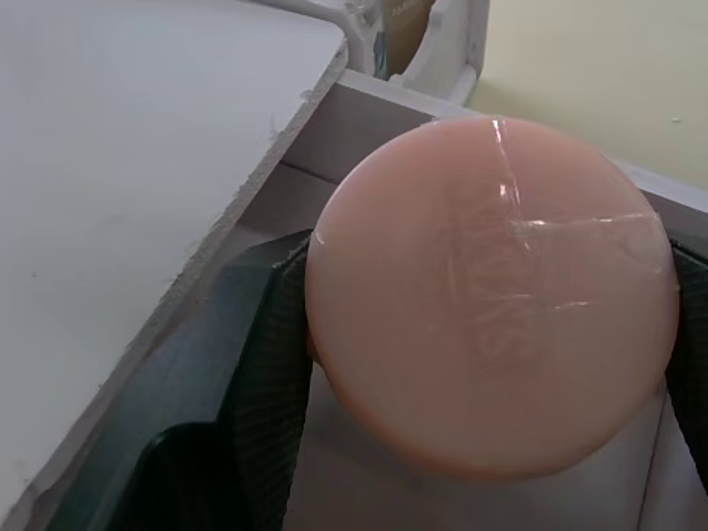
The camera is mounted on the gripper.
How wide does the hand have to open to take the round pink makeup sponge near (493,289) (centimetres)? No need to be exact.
About 5 centimetres
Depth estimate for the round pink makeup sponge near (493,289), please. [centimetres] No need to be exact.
About 8 centimetres
